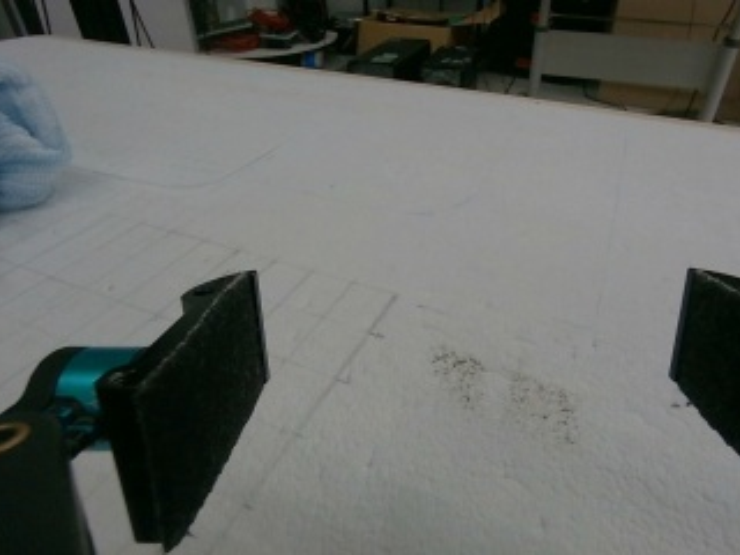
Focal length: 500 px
What's the depth to the point at column 549, row 56 (mm)? 1650 millimeters.
Distance of the point at column 692, row 530 from the lens (mm)? 117 millimeters.
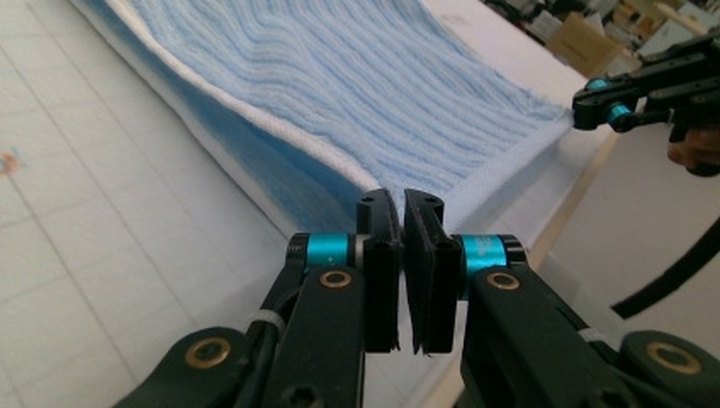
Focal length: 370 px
What's the depth to the point at column 445, row 249 (mm)? 77 millimeters.
Distance of the point at column 452, row 141 from the lens (mm)? 236 millimeters.
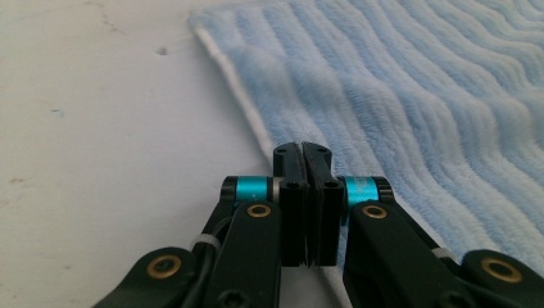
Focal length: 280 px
What's the depth to the point at column 400, row 125 (mm)? 114 millimeters.
Distance of the point at column 130, row 99 from the lens (mm)? 133 millimeters.
